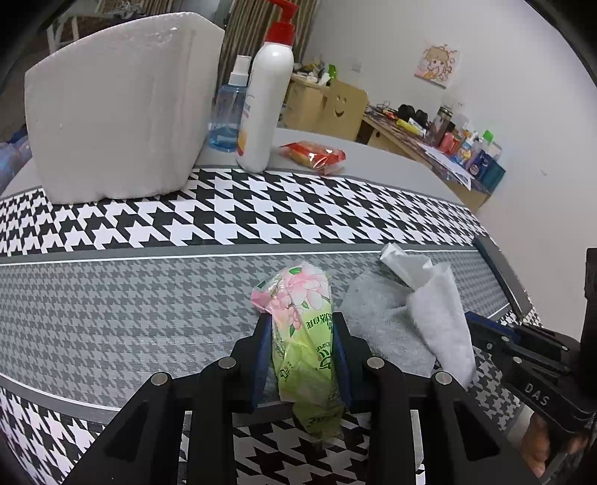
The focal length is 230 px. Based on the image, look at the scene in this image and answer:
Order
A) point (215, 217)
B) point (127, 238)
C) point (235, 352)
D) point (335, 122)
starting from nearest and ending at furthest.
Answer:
point (235, 352)
point (127, 238)
point (215, 217)
point (335, 122)

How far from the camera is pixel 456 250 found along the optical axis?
10.51 inches

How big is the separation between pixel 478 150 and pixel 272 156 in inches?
42.64

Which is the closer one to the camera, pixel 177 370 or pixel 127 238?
pixel 177 370

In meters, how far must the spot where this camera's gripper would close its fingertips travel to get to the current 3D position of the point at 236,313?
0.039

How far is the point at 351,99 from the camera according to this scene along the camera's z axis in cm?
83.1

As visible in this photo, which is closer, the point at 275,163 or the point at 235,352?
the point at 235,352

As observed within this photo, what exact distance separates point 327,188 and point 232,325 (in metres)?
0.193

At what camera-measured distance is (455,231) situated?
30.7 centimetres

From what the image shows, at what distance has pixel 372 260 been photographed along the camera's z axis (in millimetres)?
199

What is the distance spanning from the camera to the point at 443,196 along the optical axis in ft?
1.288

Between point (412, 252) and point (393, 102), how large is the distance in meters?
1.626

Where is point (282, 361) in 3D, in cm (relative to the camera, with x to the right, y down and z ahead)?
(-0.9, 4.9, 10.2)

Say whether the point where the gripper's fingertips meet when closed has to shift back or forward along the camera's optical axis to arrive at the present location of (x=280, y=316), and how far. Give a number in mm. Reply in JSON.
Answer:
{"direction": "back", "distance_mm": 18}

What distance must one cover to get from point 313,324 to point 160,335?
88 mm

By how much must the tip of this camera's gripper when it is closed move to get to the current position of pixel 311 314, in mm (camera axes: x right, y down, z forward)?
(6, -8, -22)

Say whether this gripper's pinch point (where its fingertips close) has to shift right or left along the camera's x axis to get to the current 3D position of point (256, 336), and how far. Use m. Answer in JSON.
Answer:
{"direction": "left", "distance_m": 0.019}

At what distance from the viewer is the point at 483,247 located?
0.938 feet

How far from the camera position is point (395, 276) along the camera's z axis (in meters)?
0.191

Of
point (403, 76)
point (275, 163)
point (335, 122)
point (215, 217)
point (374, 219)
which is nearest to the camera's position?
point (215, 217)

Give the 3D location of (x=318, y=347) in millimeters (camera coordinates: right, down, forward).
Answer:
(8, 40, 99)

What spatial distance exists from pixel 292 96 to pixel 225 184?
5.924 ft

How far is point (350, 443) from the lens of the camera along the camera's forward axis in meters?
0.098

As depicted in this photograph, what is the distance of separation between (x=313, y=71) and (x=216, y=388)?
2.846 m

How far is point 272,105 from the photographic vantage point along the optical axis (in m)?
0.184

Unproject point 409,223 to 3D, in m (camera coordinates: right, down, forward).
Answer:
(0.138, -0.045, 0.265)
